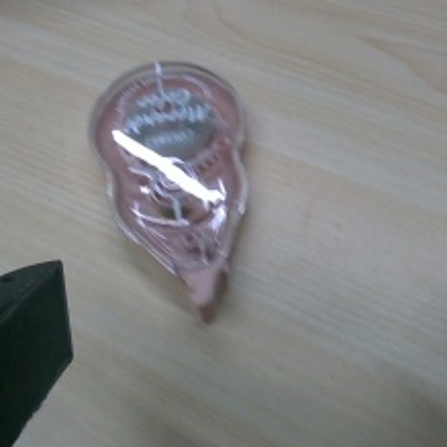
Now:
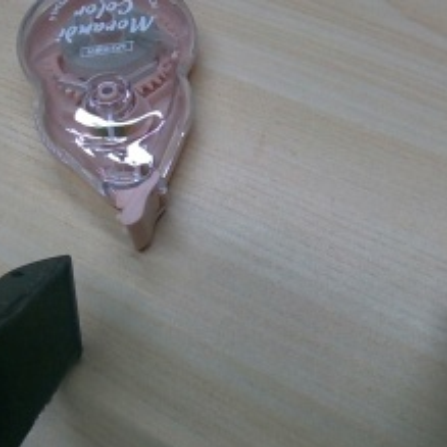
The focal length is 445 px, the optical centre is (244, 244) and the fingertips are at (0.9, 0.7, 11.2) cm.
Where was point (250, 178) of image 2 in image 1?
[299, 251]
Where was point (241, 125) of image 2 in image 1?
[289, 200]
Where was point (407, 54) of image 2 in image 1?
[436, 124]
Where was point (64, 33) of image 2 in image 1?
[131, 124]
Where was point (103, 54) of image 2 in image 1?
[166, 142]
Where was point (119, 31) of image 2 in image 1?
[179, 120]
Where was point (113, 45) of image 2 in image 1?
[174, 134]
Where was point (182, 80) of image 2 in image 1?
[236, 162]
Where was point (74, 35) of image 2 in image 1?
[140, 126]
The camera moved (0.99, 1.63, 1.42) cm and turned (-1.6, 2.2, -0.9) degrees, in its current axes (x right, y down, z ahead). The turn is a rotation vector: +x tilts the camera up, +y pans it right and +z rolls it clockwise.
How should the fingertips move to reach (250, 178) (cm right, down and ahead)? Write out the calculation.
Same point in image 1: (299, 251)
Lens distortion: small
Without the rotation = (299, 251) rotated by (1.6, -2.2, 0.9) degrees = (282, 239)
Disparity in y = 239 - 178 = 61 px
Pixels from centre = 239 - 244 = -5 px
Depth = (focal length × move down - pixels from centre × move ahead) / disparity = (445 × 1.63 - (-5) × 1.42) / 61 = (725.35 - (-7.1)) / 61 = 732.45 / 61 = 12.0 cm
Right of the camera = (x - centre x) × depth / focal length = (250 - 244) × 12.0 / 445 = 0.2 cm
Down from the camera = (y - centre y) × depth / focal length = (178 - 244) × 12.0 / 445 = -1.8 cm
From the fingertips = (right, down, depth) - fingertips = (0.2, -1.8, 12.0) - (0.9, 0.7, 11.2) = (-0.7, -2.5, 0.8) cm
Is that point where the fingertips would close? no
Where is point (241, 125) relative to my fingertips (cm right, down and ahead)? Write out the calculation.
Same point in image 1: (289, 200)
Lens distortion: small
Without the rotation = (289, 200) rotated by (1.6, -2.2, 0.9) degrees = (273, 188)
Disparity in y = 188 - 125 = 63 px
Pixels from centre = 188 - 244 = -56 px
Depth = (focal length × move down - pixels from centre × move ahead) / disparity = (445 × 1.63 - (-56) × 1.42) / 63 = (725.35 - (-79.52)) / 63 = 804.87 / 63 = 12.8 cm
Right of the camera = (x - centre x) × depth / focal length = (241 - 244) × 12.8 / 445 = -0.1 cm
Down from the camera = (y - centre y) × depth / focal length = (125 - 244) × 12.8 / 445 = -3.4 cm
From the fingertips = (right, down, depth) - fingertips = (-0.1, -3.4, 12.8) - (0.9, 0.7, 11.2) = (-1.0, -4.1, 1.6) cm
Is that point where the fingertips would close? no
